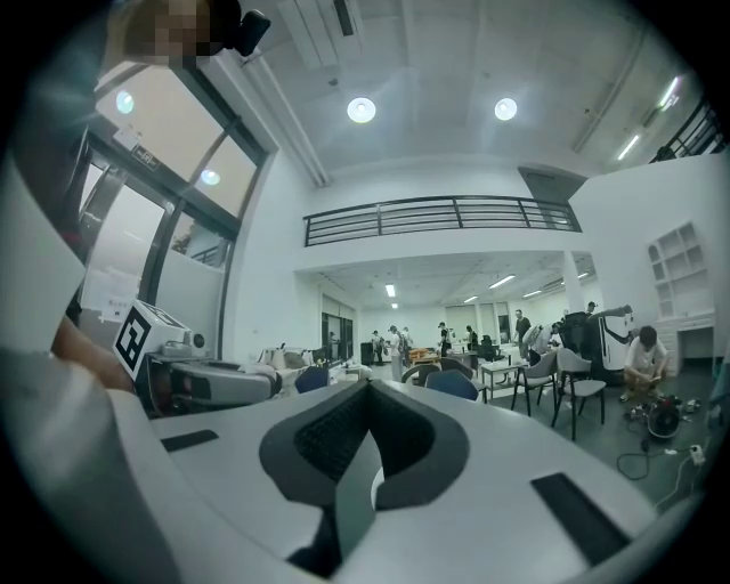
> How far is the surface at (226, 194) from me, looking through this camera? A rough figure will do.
roughly 8 feet
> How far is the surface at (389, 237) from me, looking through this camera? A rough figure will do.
roughly 11 feet
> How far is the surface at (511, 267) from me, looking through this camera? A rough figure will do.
roughly 14 feet
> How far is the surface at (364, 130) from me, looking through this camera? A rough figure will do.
roughly 10 feet
